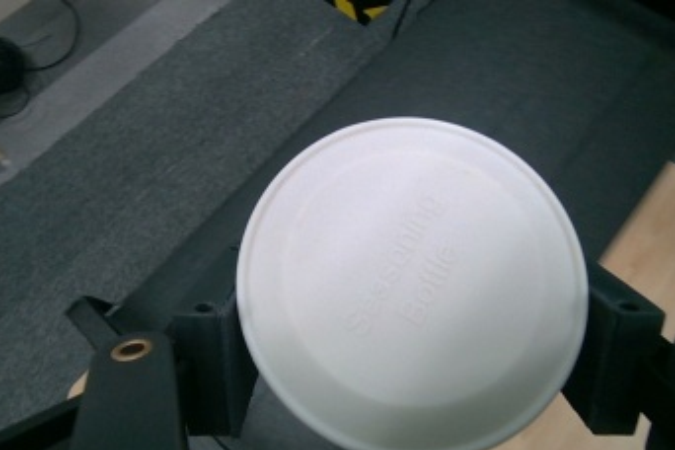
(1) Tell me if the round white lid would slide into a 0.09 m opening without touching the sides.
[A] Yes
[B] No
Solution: [A] Yes
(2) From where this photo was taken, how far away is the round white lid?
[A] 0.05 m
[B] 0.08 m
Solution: [B] 0.08 m
